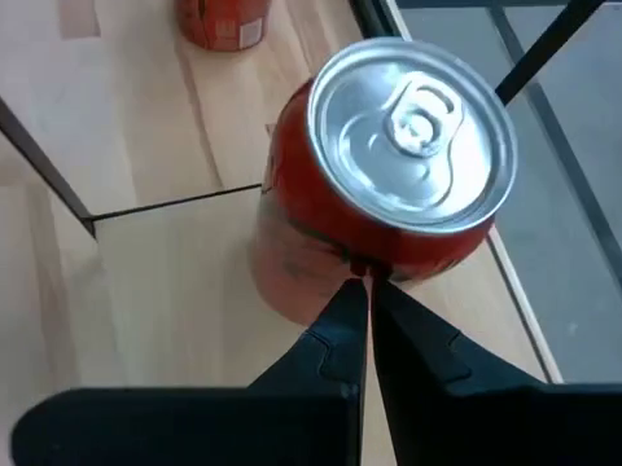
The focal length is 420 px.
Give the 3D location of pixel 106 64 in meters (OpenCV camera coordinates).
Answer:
(-0.131, -0.109, 0.278)

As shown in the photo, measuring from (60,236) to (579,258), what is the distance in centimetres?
144.3

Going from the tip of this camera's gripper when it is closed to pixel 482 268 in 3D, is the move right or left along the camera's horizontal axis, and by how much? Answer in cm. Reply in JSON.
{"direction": "right", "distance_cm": 7.8}

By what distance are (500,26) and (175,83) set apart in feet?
5.273

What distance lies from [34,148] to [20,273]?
0.395 ft

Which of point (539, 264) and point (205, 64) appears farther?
point (539, 264)

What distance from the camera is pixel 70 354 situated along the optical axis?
220mm

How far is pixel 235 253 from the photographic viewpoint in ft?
0.677

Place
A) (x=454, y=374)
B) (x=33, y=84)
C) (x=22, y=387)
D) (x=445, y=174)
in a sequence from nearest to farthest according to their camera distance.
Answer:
1. (x=454, y=374)
2. (x=445, y=174)
3. (x=22, y=387)
4. (x=33, y=84)

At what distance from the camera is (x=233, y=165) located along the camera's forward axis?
27.0 centimetres

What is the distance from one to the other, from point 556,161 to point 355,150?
1550mm

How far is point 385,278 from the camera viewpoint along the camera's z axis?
0.102 meters

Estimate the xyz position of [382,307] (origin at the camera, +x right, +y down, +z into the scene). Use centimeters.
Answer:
(1.5, 1.6, 8.7)

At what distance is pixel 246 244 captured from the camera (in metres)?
0.209

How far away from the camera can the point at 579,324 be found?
1205 millimetres

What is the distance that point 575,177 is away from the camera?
1375 millimetres

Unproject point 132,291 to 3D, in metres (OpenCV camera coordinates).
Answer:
(-0.079, 0.026, 0.193)

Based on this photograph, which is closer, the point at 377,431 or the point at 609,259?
the point at 377,431

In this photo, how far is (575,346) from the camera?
46.47 inches

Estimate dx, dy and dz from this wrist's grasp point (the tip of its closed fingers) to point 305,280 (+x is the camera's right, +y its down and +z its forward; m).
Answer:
(-0.019, -0.003, 0.026)

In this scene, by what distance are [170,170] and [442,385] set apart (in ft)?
0.778

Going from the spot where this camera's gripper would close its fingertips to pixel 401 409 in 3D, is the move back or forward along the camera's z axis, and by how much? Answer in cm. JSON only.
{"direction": "back", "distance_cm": 3.1}

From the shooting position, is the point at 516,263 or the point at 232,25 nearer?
the point at 232,25

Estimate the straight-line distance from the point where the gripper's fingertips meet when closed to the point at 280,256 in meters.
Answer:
0.040

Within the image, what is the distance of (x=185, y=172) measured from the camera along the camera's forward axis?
263mm

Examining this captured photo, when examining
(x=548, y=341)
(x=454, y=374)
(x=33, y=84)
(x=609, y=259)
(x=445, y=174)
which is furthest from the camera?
(x=609, y=259)

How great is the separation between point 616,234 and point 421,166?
158.2 cm
